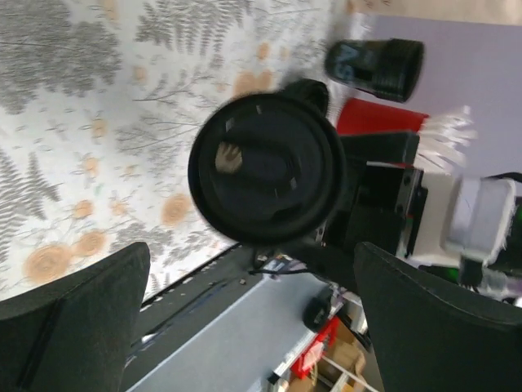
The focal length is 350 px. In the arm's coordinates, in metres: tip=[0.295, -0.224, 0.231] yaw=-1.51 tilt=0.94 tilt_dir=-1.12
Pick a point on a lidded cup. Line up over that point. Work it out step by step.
Lidded cup: at (267, 171)
Where the gripper would land: (27, 128)
Gap right in the image ≈ 0.038 m
Gap up in the image ≈ 0.012 m (measured in the arm's xy plane; from this camera angle, the point appears below the landing spot)
Image right, in the arm's axes = (cos(yaw), sin(yaw)) = (cos(-1.51), sin(-1.51)) = (0.061, -0.998)
Image up, in the arm's axes = (-sin(yaw), cos(yaw)) = (0.998, 0.061)
Move = gap right * image right + gap up * image up = 0.038 * (0.061, -0.998) + 0.012 * (0.998, 0.061) = (0.014, -0.037) m
Target = tip + move = (0.295, -0.224) + (0.014, -0.037) = (0.309, -0.261) m
Length of the move = sqrt(0.014^2 + (-0.037)^2) = 0.040 m
Lined up to begin with (within 0.02 m)? 0.040 >= 0.02, so no
